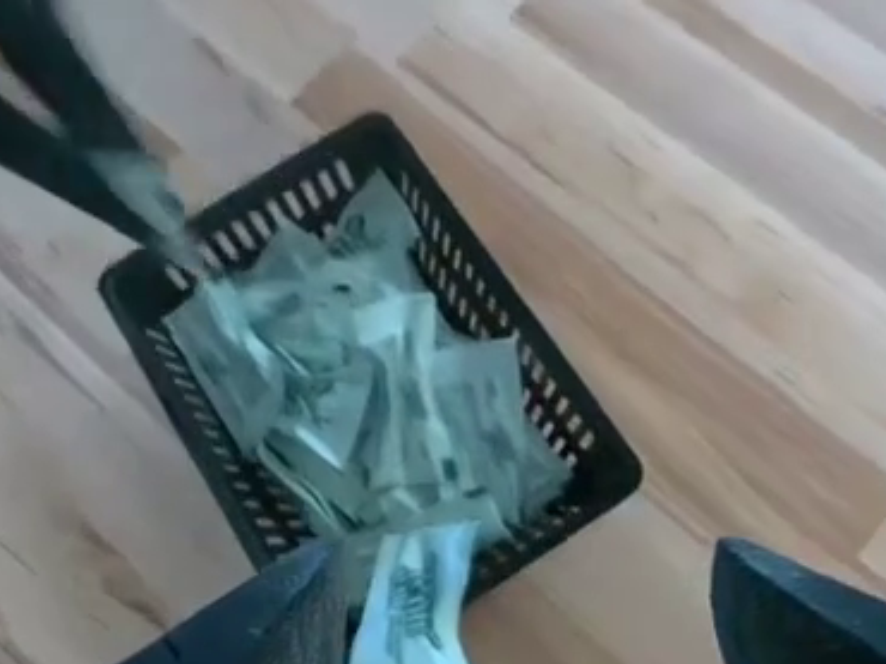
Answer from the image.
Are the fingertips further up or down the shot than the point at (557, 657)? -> up
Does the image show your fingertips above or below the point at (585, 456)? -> below
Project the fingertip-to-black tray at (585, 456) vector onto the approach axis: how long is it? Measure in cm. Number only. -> 13.3
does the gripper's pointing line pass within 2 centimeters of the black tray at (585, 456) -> no
